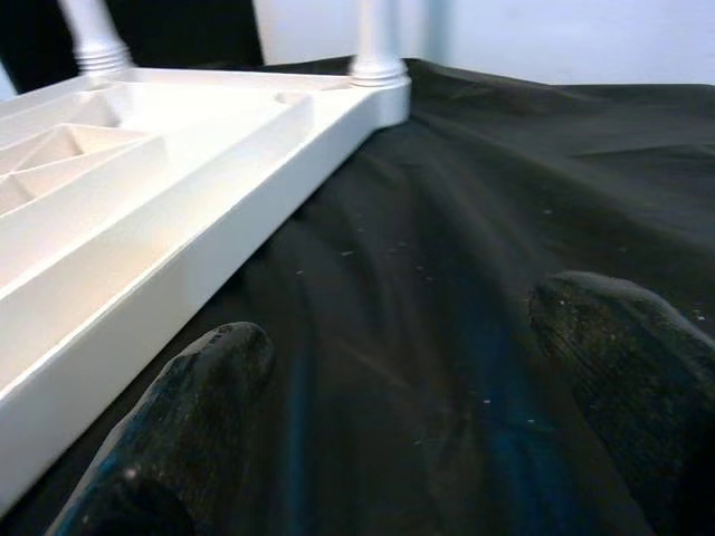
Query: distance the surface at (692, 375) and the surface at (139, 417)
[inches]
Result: 3.1 inches
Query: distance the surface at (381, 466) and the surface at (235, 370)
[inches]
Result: 2.7 inches
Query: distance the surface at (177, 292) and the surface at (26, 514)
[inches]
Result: 3.1 inches
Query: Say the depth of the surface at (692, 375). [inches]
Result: 2.4 inches
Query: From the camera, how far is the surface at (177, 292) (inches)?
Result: 6.6 inches
